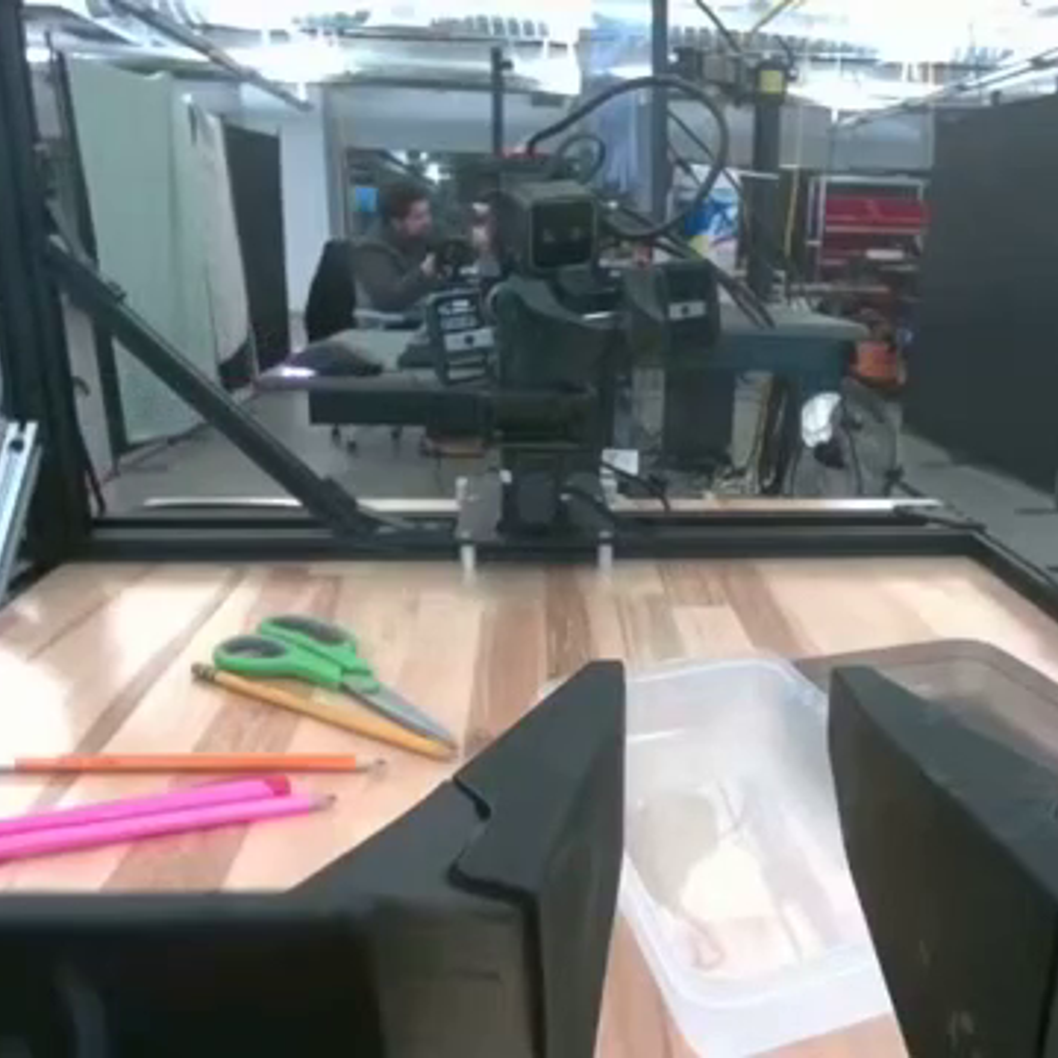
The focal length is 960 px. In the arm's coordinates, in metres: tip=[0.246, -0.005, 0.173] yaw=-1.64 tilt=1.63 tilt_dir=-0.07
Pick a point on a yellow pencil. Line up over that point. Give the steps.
Yellow pencil: at (354, 718)
Spot straight below the gripper: below the image
Offset right in the image ≈ -0.149 m
Offset up in the image ≈ 0.353 m
Image right, in the arm's axes = (cos(yaw), sin(yaw)) = (cos(-1.64), sin(-1.64)) = (-0.069, -0.998)
Image up, in the arm's axes = (-sin(yaw), cos(yaw)) = (0.998, -0.069)
Move = offset right × image right + offset up × image up = -0.149 × (-0.069, -0.998) + 0.353 × (0.998, -0.069) = (0.363, 0.124) m
Goal = tip + move = (0.246, -0.005) + (0.363, 0.124) = (0.609, 0.119) m
Distance to move = √(0.363² + 0.124²) = 0.384 m
Lined up already (within 0.02 m)? 0.384 ≥ 0.02, so no
